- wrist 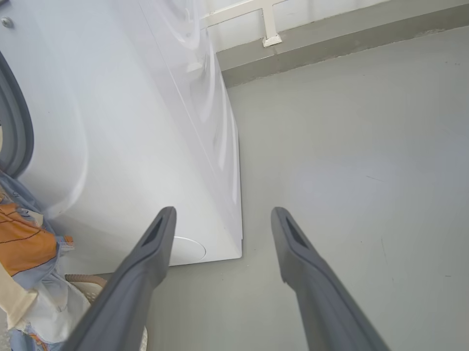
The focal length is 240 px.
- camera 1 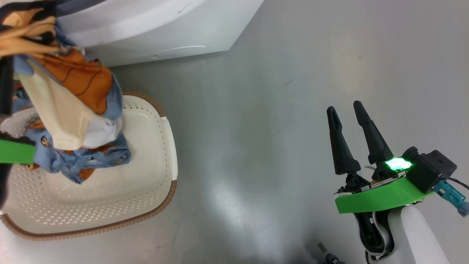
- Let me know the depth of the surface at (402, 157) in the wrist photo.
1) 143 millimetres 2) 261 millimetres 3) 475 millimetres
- 3
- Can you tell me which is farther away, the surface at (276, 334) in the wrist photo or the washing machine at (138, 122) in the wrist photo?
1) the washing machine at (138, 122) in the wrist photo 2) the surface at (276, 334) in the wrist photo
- 2
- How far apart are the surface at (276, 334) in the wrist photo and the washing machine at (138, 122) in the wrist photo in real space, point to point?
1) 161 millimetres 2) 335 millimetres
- 2
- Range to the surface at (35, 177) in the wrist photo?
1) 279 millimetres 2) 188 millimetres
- 1
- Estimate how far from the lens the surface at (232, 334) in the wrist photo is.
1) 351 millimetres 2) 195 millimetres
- 1
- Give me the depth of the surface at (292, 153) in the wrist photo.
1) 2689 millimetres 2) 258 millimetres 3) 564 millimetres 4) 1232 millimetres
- 3
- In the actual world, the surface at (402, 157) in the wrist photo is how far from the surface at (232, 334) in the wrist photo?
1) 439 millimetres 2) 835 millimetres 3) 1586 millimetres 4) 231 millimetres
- 1
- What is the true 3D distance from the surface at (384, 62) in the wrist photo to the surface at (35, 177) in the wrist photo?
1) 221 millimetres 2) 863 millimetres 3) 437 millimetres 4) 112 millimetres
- 2
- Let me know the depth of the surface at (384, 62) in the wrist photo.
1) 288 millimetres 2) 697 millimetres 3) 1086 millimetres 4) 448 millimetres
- 2
